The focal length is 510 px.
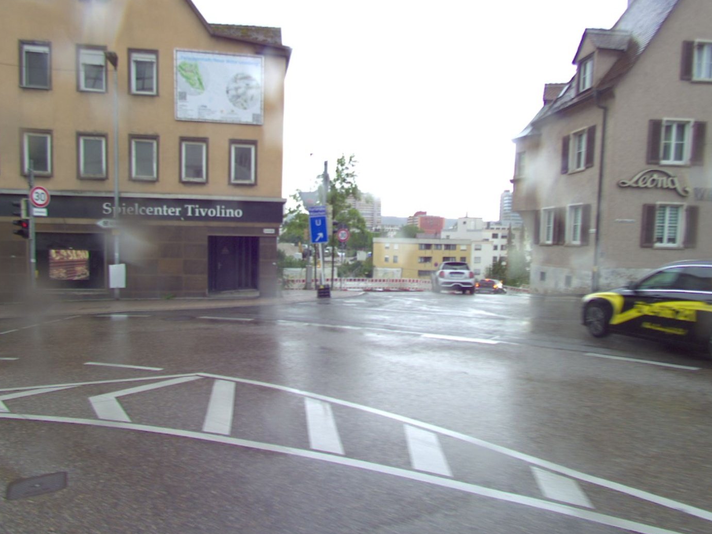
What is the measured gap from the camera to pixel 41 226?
17.6 metres

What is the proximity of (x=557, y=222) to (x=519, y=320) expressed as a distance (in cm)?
1384

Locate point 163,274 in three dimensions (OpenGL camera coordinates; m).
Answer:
(-7.13, -0.30, -18.64)

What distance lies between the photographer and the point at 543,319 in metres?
12.7

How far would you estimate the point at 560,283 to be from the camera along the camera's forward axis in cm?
2423

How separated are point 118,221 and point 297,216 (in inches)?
660

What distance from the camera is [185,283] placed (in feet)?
61.7

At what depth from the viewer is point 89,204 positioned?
57.9 ft

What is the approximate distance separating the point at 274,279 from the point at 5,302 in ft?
31.3

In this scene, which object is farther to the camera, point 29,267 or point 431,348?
point 29,267

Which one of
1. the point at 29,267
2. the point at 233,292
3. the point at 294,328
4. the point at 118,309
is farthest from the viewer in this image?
the point at 233,292

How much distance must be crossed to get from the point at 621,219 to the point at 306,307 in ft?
45.0

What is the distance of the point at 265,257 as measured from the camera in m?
19.4

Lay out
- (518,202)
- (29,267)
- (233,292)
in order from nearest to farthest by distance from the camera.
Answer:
1. (29,267)
2. (233,292)
3. (518,202)

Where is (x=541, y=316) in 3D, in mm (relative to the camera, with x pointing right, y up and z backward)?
(4675, -1220, -13200)

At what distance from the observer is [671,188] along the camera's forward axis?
21.0 meters

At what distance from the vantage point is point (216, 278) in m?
20.5

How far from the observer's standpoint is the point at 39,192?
48.3ft

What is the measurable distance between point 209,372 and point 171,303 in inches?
116

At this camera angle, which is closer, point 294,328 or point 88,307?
point 294,328

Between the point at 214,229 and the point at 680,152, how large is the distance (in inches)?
735

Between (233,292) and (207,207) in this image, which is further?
(233,292)

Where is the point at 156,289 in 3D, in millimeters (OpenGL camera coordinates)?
(-7383, -816, -18560)
